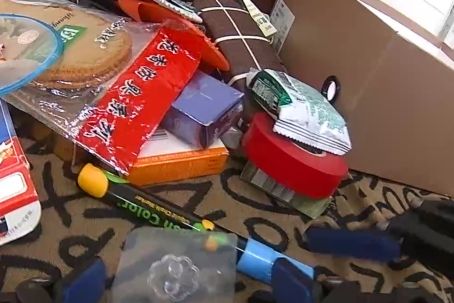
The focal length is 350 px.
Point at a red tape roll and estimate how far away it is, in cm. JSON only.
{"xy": [314, 176], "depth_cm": 19.6}
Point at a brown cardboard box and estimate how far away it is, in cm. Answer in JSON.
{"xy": [428, 123], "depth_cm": 23.0}
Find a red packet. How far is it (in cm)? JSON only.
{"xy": [113, 128], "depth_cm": 18.5}
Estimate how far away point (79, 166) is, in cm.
20.3
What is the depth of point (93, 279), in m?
0.124
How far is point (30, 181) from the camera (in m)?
0.143
